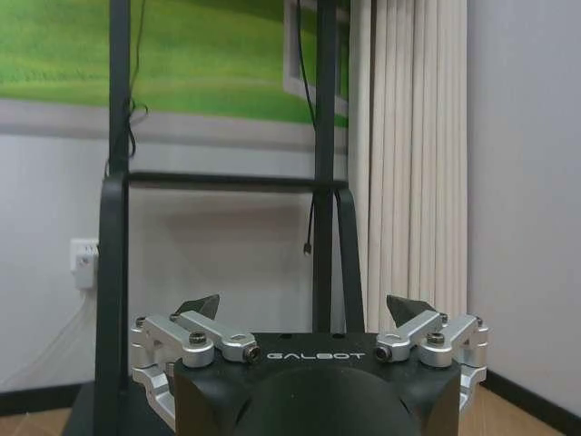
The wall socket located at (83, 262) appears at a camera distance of 35 in.
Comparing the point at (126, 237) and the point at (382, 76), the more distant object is the point at (382, 76).
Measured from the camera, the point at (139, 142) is 37 in away.
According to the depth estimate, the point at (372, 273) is 39 in from the camera.
